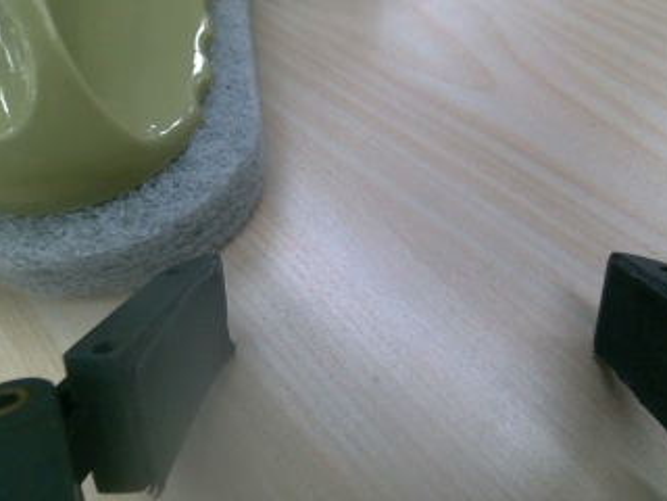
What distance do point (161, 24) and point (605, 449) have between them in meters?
0.134

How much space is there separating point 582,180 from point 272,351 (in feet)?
0.302

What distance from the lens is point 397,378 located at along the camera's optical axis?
0.317ft

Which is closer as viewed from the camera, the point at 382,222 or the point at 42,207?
the point at 42,207

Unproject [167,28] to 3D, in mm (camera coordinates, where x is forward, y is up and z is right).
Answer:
(108, 52, -38)

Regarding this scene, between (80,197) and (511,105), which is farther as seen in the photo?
(511,105)

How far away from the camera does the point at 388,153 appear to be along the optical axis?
125mm

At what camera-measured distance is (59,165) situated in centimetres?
8.7

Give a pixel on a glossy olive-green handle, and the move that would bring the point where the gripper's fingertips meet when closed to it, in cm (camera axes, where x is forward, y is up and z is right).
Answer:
(55, 94), offset (-2.8, 3.4, -6.7)

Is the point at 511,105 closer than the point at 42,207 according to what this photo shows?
No

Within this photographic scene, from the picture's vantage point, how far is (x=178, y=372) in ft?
0.229

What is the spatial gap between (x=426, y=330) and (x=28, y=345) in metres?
0.089

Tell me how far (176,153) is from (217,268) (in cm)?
2.9

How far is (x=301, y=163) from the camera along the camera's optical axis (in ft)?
0.412

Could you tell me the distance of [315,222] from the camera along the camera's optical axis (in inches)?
4.59

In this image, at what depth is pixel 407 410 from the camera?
3.69 inches

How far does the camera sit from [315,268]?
0.362 feet

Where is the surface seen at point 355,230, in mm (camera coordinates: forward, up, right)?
(115, 5, 6)
